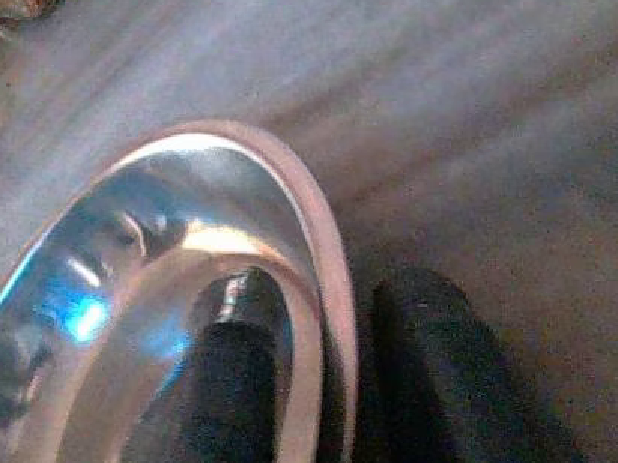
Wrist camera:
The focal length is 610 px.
Give the 3D distance separating the surface at (423, 211) and the surface at (283, 275). Reply in plain English.
=> The 3D distance between the surface at (423, 211) and the surface at (283, 275) comes to 41 mm.
Out of the surface at (379, 295) and the surface at (161, 414), which is closer in? Reply in plain English.
=> Of the surface at (379, 295) and the surface at (161, 414), the shallower in depth is the surface at (161, 414).
From the camera's point of view, is the surface at (423, 211) more than 46 mm away? Write 1 for yes and 0 for no.
=> 1
